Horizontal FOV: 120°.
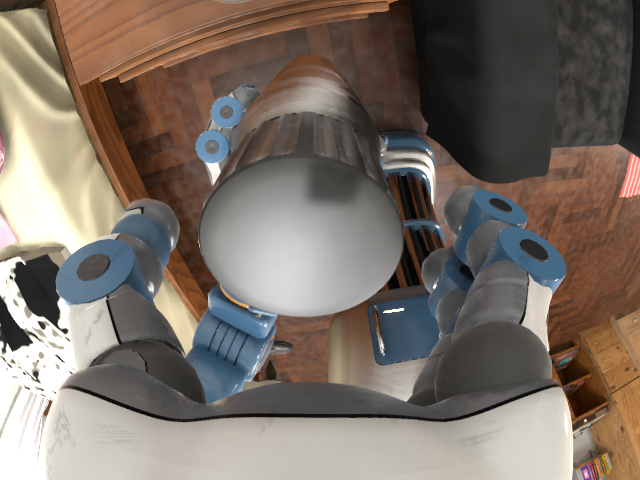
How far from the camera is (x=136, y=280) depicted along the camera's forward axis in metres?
0.073

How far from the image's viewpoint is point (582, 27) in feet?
1.356

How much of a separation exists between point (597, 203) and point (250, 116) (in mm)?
1925

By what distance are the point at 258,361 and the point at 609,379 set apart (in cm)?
312.6

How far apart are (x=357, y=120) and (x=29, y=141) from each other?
0.805 metres

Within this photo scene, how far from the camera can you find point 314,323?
1682mm

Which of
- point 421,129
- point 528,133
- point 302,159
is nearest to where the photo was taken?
point 302,159

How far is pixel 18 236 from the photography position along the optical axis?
1.929 feet

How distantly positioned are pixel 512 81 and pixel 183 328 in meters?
1.275

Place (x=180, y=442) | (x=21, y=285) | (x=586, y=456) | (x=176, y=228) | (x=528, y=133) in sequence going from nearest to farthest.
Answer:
(x=180, y=442), (x=176, y=228), (x=528, y=133), (x=21, y=285), (x=586, y=456)

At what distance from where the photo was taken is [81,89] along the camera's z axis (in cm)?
59.9

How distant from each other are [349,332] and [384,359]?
87 mm

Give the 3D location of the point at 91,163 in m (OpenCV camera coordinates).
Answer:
(-0.663, -0.222, 0.692)

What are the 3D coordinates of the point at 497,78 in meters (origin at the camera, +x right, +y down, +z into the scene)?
(0.304, -0.277, 0.410)

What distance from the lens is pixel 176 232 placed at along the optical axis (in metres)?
0.105

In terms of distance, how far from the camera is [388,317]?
1.671ft

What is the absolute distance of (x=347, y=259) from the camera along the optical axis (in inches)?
4.17

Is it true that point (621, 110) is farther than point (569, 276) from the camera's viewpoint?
No

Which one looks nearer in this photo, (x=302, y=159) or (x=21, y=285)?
(x=302, y=159)

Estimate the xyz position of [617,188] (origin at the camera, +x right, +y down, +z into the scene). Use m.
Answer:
(1.711, -0.296, 1.140)

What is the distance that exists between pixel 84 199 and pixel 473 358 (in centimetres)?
92.0

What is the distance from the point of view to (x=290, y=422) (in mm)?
31

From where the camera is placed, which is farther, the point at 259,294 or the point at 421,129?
the point at 421,129
